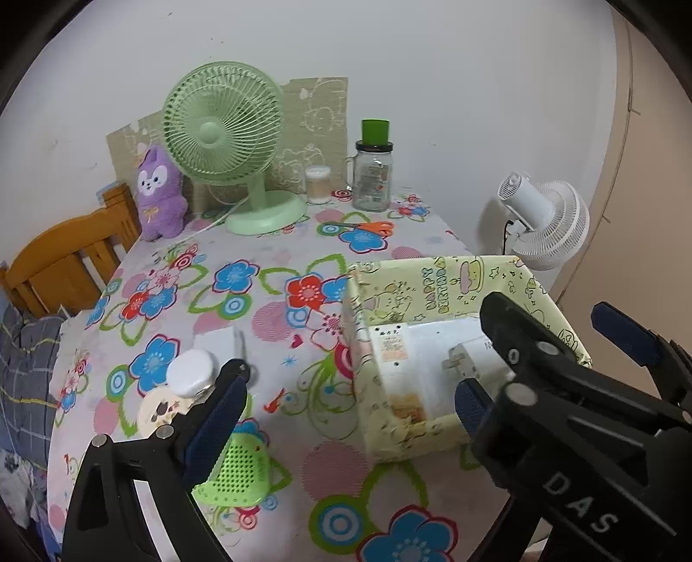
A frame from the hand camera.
The camera sees point column 569, row 289 at a depth of 95 centimeters.
The camera sees point column 519, row 197 at a depth of 53 centimeters.
The camera sees point column 421, row 311 at a depth of 28 centimeters.
The camera sees point column 151, row 302 at a depth of 34 centimeters.
